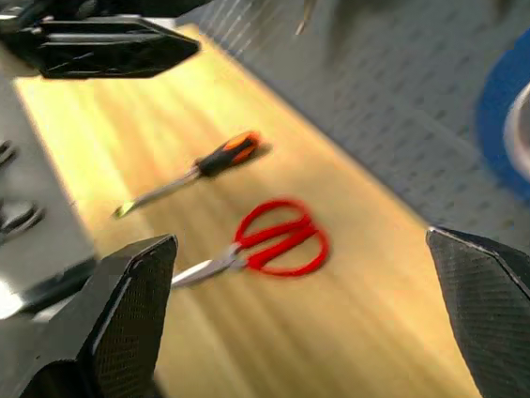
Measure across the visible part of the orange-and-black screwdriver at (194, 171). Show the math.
Actual size: about 19.1 cm
Endpoints: (114, 212), (260, 139)
Size in pixels = sqrt((260 - 114)^2 + (212 - 139)^2) = 163 px
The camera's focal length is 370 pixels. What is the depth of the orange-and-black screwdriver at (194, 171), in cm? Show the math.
Distance = focal length * actual size / size in pixels = 370 * 19.1 / 163 = 43.4 cm
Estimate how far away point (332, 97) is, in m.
0.452
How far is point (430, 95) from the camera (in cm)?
33.2
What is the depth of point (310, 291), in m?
0.341
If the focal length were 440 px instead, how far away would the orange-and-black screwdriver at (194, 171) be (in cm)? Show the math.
Distance = focal length * actual size / size in pixels = 440 * 19.1 / 163 = 51.6 cm
